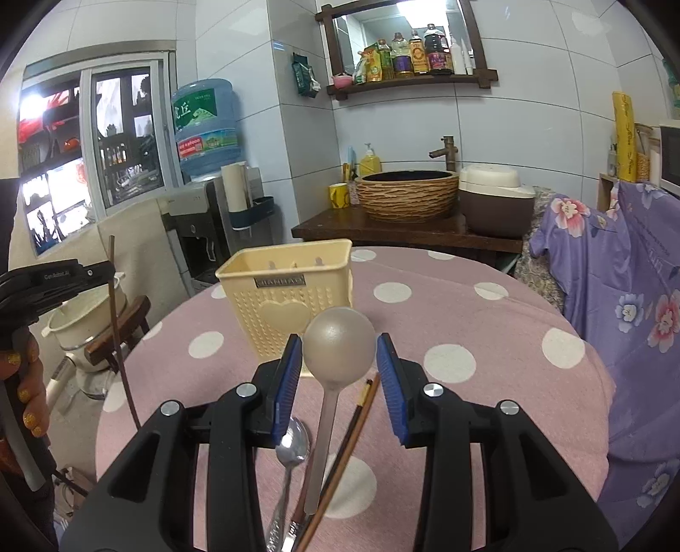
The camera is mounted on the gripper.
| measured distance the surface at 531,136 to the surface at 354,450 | 48.3 inches |
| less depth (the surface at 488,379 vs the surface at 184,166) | the surface at 488,379 |
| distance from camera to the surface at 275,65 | 29.0 inches |
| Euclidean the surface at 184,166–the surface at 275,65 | 20.9 inches |
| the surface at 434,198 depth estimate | 29.8 inches |
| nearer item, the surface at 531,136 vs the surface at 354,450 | the surface at 354,450 |
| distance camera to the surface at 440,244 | 28.9 inches |
